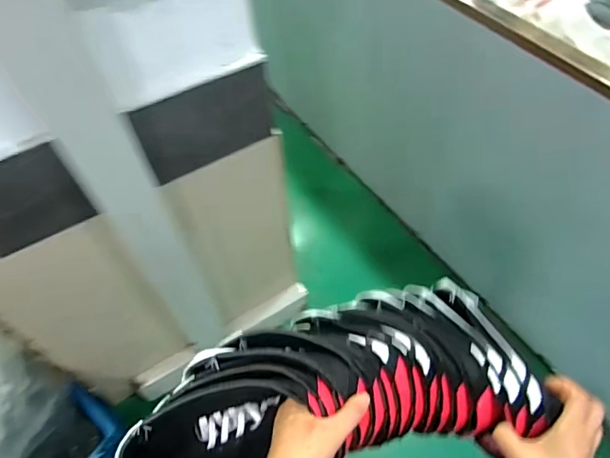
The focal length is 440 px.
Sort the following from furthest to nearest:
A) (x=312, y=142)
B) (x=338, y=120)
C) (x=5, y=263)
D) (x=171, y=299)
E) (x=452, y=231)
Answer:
1. (x=312, y=142)
2. (x=338, y=120)
3. (x=452, y=231)
4. (x=171, y=299)
5. (x=5, y=263)

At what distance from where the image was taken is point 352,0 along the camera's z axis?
1.407m

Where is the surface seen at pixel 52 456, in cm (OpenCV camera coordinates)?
(-65.4, 59.6, 119.6)

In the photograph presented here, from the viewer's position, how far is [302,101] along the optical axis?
6.468ft

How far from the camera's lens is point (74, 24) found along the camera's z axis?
64.2 cm

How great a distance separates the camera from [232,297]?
133.1 centimetres

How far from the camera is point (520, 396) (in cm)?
44.7

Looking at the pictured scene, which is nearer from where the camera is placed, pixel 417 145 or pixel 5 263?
pixel 5 263

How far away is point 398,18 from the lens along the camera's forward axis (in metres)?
1.271

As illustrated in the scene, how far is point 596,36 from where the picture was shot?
857 millimetres

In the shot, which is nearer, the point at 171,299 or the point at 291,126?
the point at 171,299

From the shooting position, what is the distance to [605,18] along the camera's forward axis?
139.2 cm

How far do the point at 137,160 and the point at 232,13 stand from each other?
0.305 meters

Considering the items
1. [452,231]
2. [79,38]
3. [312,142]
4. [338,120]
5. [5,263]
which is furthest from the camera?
[312,142]

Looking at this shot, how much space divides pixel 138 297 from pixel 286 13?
1.246 metres

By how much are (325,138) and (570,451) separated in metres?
1.670

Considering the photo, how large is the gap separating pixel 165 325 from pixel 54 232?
1.348 ft

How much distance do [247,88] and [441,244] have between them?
104.6 cm

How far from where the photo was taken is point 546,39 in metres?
0.905

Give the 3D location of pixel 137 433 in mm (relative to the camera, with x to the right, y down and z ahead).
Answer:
(-156, 193, 428)

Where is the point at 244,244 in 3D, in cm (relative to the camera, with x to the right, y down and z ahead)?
(-16.2, 4.2, 124.1)

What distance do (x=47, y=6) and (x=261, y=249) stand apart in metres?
0.791

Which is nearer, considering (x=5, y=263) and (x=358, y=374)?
(x=358, y=374)
